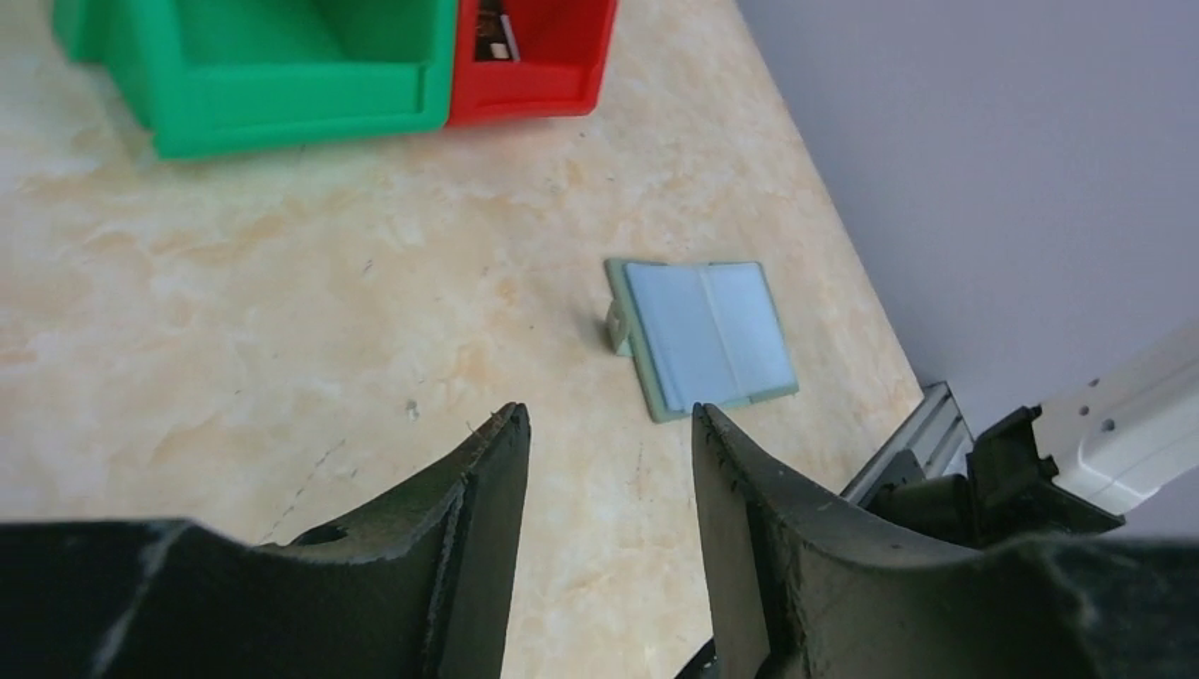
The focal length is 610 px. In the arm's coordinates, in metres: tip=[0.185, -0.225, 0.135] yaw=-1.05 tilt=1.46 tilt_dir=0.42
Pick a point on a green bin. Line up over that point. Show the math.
Green bin: pixel (243, 74)
Going straight down, the gripper lands at: (393, 521)
Offset right in the picture ≈ -0.101 m
Offset up in the picture ≈ 0.121 m
Picture right, in the arm's axes = (cos(yaw), sin(yaw)) = (cos(-1.05), sin(-1.05)) = (0.498, -0.867)
Picture up, in the arm's axes = (-sin(yaw), cos(yaw)) = (0.867, 0.498)
Move = offset right · picture right + offset up · picture up = -0.101 · (0.498, -0.867) + 0.121 · (0.867, 0.498) = (0.055, 0.148) m
New position = tip + move = (0.185, -0.225) + (0.055, 0.148) = (0.240, -0.077) m
Length of the move = √(0.055² + 0.148²) = 0.158 m
Lined up before moving (within 0.02 m)? 0.158 ≥ 0.02, so no
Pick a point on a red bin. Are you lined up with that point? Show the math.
Red bin: pixel (539, 85)
Going straight down, the gripper lands at: (393, 521)
Offset right in the picture ≈ 0.017 m
Offset up in the picture ≈ 0.228 m
Picture right, in the arm's axes = (cos(yaw), sin(yaw)) = (cos(-1.05), sin(-1.05)) = (0.498, -0.867)
Picture up, in the arm's axes = (-sin(yaw), cos(yaw)) = (0.867, 0.498)
Move = offset right · picture right + offset up · picture up = 0.017 · (0.498, -0.867) + 0.228 · (0.867, 0.498) = (0.206, 0.099) m
New position = tip + move = (0.185, -0.225) + (0.206, 0.099) = (0.391, -0.126) m
Length of the move = √(0.206² + 0.099²) = 0.229 m
Lined up (within 0.02 m)? 0.229 ≥ 0.02, so no
